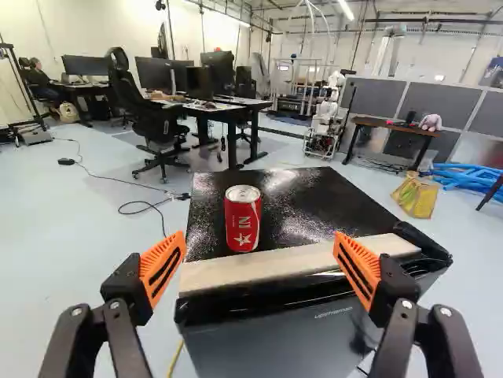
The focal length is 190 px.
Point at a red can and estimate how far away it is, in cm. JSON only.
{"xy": [242, 220], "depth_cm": 28.8}
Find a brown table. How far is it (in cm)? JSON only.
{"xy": [392, 124], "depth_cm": 254.8}
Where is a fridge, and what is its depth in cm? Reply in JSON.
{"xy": [330, 197], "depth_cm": 49.9}
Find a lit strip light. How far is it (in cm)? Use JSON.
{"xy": [345, 10], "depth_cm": 524.4}
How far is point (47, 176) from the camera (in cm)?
204.3
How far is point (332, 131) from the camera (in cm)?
288.8
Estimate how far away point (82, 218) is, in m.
1.505
